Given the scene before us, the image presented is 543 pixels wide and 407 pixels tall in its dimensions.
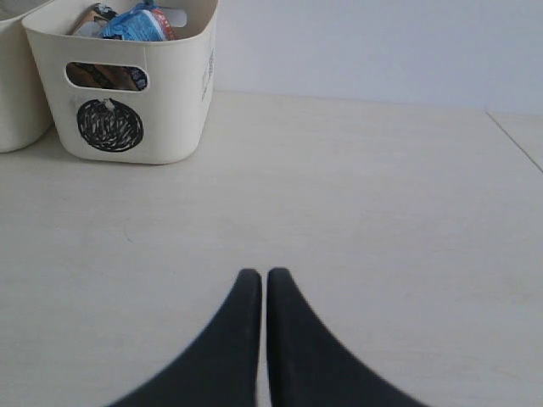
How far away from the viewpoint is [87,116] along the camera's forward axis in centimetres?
43.1

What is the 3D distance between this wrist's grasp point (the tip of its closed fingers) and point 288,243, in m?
0.269

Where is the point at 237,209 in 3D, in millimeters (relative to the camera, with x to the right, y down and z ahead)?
(-34, 23, 424)

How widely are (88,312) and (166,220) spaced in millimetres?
113

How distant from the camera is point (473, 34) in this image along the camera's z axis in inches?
23.58

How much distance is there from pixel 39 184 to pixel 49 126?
108mm

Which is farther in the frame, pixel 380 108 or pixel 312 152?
pixel 380 108

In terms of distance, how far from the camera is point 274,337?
89mm

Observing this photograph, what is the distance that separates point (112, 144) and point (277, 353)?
0.416 meters

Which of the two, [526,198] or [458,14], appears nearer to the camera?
[526,198]

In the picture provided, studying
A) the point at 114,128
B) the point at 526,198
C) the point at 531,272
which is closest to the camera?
the point at 531,272

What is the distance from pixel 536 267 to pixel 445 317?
0.400 feet

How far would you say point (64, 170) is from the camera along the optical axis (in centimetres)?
45.9

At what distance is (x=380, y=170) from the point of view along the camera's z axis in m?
0.504

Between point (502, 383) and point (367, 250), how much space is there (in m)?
0.142

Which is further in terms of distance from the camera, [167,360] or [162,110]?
[162,110]

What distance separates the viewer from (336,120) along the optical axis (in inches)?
23.89

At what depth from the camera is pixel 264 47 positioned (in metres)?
0.619

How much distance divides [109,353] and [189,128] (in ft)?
0.832

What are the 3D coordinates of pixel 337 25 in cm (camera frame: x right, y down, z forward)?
(9.5, -22.8, 59.8)

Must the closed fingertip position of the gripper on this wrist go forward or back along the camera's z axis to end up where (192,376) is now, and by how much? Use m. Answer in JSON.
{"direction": "back", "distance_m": 0.053}

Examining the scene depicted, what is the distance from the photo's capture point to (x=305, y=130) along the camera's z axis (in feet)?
1.888

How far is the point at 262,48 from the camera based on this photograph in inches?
24.44

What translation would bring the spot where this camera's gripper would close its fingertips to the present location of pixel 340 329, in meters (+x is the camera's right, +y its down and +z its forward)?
(0.054, 0.076, 0.196)

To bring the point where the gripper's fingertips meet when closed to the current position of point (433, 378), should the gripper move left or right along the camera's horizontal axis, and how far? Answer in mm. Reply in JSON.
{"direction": "right", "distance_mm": 113}

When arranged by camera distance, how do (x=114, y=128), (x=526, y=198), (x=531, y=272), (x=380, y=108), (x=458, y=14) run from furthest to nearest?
(x=380, y=108)
(x=458, y=14)
(x=526, y=198)
(x=114, y=128)
(x=531, y=272)

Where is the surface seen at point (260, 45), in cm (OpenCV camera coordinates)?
(-1.5, -20.8, 61.8)
